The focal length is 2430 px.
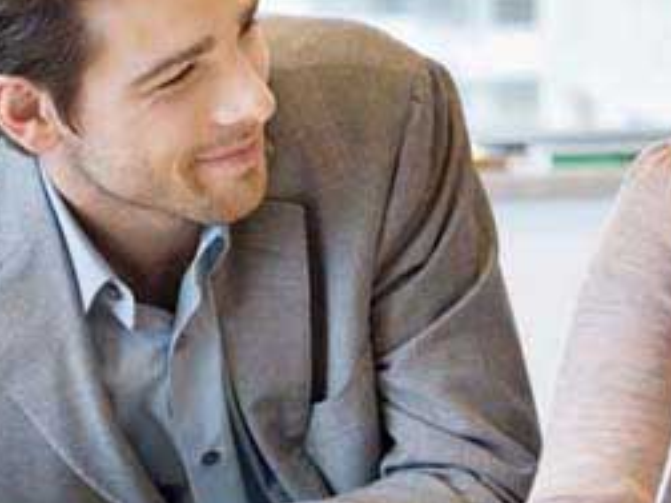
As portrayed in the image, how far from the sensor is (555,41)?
448 centimetres

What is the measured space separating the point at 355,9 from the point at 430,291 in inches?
95.3

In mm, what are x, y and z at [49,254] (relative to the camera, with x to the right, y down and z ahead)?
(-242, 2, 2050)

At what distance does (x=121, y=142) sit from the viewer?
6.63ft

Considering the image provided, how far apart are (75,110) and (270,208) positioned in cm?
18

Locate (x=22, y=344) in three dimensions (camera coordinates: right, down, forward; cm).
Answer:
(-26, 8, 204)

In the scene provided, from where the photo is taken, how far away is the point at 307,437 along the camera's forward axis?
2072 millimetres

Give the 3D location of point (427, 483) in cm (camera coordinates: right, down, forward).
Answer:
(7, 19, 197)

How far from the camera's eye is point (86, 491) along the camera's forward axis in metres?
2.08

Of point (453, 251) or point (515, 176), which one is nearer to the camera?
point (453, 251)

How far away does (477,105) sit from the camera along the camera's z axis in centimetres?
448

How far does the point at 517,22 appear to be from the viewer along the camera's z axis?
4.47 meters

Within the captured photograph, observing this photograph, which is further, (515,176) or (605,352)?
(515,176)

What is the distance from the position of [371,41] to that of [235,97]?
0.23 m

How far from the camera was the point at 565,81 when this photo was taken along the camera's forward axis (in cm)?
449

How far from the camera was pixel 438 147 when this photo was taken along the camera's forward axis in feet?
6.98

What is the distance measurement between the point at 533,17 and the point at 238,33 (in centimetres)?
250

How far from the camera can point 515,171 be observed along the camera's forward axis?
4.24 metres

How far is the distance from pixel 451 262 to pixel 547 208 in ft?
7.07

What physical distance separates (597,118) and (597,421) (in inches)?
103
